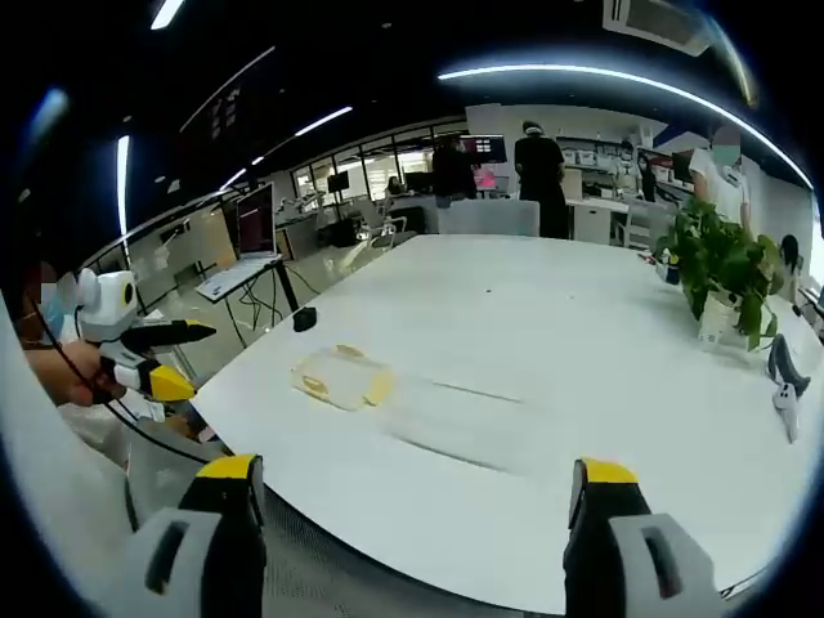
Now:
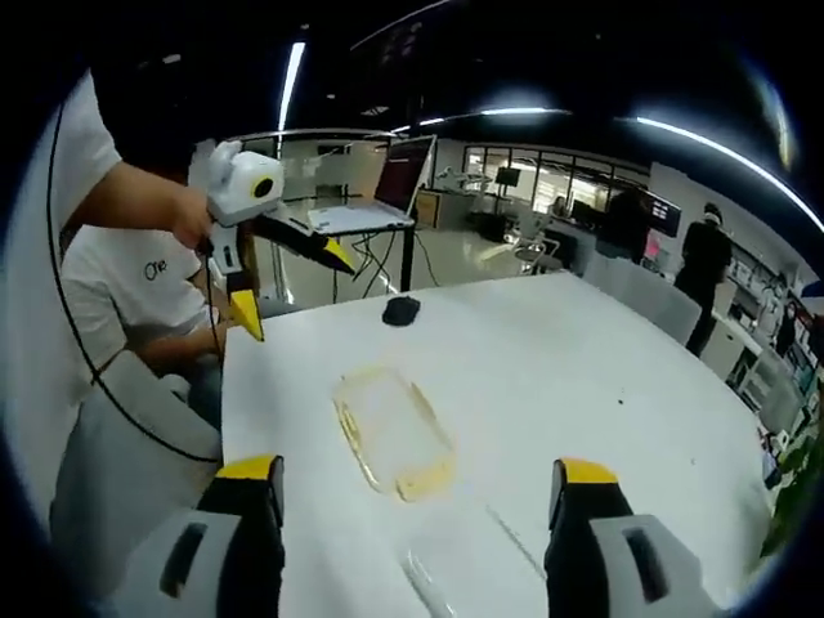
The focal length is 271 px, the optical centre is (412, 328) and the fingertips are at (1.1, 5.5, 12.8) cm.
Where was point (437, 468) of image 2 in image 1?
[382, 379]
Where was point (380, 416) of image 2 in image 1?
[329, 375]
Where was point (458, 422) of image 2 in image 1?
[381, 352]
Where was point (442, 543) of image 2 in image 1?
[413, 413]
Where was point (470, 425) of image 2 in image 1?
[390, 350]
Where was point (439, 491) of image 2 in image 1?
[393, 389]
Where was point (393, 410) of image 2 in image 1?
[335, 368]
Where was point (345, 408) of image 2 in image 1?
[306, 378]
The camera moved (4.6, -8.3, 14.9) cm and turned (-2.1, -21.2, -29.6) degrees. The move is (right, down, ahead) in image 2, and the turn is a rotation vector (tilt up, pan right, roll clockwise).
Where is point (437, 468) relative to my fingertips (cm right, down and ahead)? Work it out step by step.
Same point in image 1: (382, 379)
Lens distortion: too large to triangulate
Depth by eye ≈ 27.7 cm
Right of the camera ≈ 2.8 cm
Down from the camera ≈ 15.8 cm
From the fingertips = (right, down, depth) − fingertips = (2.8, 15.8, 27.7) − (1.1, 5.5, 12.8) = (1.7, 10.3, 14.9) cm
If I closed now, would that point be between the fingertips? no
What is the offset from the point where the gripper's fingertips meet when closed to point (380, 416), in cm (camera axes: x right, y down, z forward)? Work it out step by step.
Same point in image 1: (329, 375)
Lens distortion: small
Corrected for the turn = (329, 375) rotated by (2.1, 21.2, 29.6) degrees = (419, 343)
Disparity in y = 343 − 416 = -73 px
Pixels from centre = 343 − 328 = 15 px
Depth = (focal length × move down − pixels from centre × move ahead) ÷ disparity = (271 × (-8.3) − 15 × 14.9) ÷ (-73) = (-2249.3 − 223.5) ÷ (-73) = -2472.8 ÷ (-73) = 33.9 cm
Right of the camera ≈ -4.2 cm
Down from the camera ≈ 11.4 cm
From the fingertips = (right, down, depth) − fingertips = (-4.2, 11.4, 33.9) − (1.1, 5.5, 12.8) = (-5.3, 5.9, 21.1) cm
If I closed now, would that point be between the fingertips? no
